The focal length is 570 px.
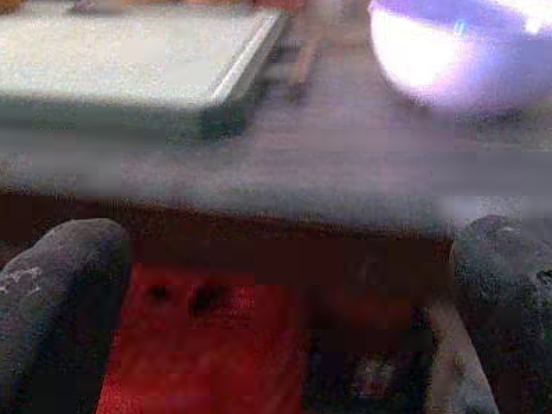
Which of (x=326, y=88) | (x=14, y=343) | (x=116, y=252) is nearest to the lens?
(x=14, y=343)

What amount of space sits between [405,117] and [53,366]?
1.118 feet

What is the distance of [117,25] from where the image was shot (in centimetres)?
50.5

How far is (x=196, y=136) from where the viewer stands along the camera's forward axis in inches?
13.10

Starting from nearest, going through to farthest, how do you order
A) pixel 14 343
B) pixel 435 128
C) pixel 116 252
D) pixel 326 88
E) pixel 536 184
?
pixel 14 343
pixel 116 252
pixel 536 184
pixel 435 128
pixel 326 88

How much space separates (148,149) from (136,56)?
131 millimetres

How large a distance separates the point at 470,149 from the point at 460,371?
537mm

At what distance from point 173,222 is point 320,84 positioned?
182 millimetres

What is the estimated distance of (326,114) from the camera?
1.237 feet

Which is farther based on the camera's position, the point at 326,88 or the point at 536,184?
the point at 326,88

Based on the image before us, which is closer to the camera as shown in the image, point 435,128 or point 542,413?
point 542,413

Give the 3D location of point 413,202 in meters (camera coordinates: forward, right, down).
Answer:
(0.286, 0.068, -0.002)

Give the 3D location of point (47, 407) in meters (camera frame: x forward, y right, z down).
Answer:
(0.065, -0.027, 0.024)

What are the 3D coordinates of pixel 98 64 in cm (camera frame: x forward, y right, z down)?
(39.9, -12.7, -10.2)

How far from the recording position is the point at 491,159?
328mm

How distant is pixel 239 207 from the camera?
0.961ft

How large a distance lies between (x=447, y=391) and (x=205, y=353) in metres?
0.457

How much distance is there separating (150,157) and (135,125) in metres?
0.034

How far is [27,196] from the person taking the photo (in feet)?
1.023

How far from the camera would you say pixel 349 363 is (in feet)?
3.079

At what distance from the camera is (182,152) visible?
1.052 feet

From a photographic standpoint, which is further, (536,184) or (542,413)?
(536,184)

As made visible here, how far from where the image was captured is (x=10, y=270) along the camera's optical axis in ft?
0.242
